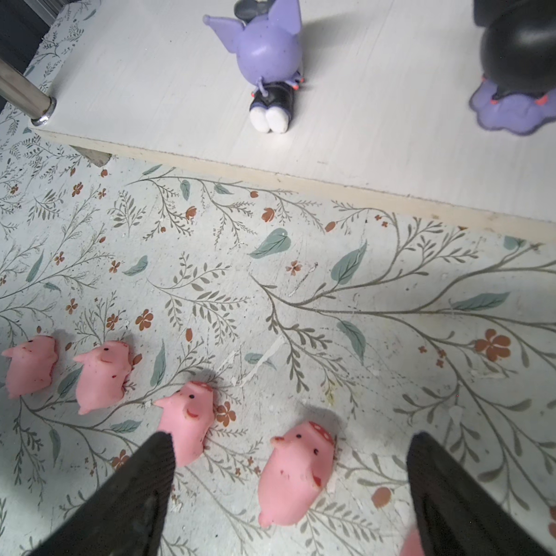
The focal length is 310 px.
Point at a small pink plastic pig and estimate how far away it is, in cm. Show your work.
Position in the image: (296, 473)
Opposite edges: (264, 468), (325, 485)
Span in the image = sqrt((325 - 264)^2 + (485 - 468)^2) = 63 px
Physical span: about 3.2 cm
Depth = focal length * physical span / span in the image = 310 * 3.2 / 63 = 15.7 cm
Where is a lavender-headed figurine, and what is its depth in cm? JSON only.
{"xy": [259, 37], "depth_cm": 15.5}
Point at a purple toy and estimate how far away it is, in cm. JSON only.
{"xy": [515, 112], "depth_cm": 12.3}
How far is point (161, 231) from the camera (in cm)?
28.1
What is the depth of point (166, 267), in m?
0.27
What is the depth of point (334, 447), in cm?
16.8
